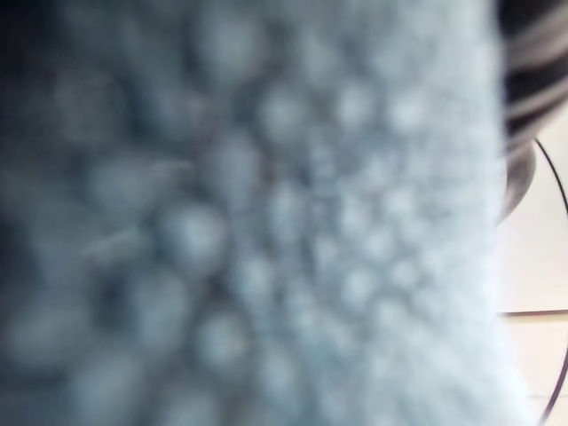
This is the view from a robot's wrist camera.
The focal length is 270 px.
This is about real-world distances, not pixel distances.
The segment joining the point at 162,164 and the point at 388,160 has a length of 52 mm.
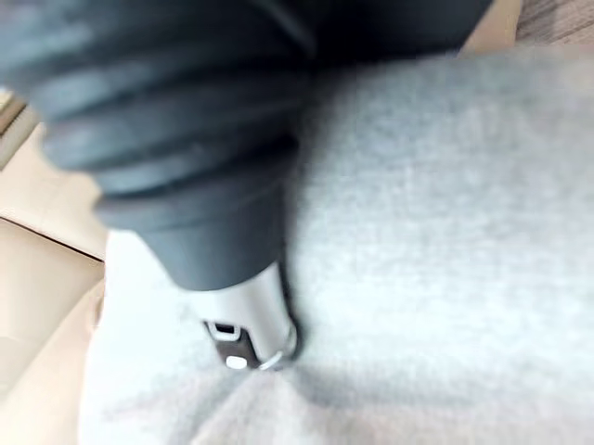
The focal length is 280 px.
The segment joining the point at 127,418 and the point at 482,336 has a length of 137 mm.
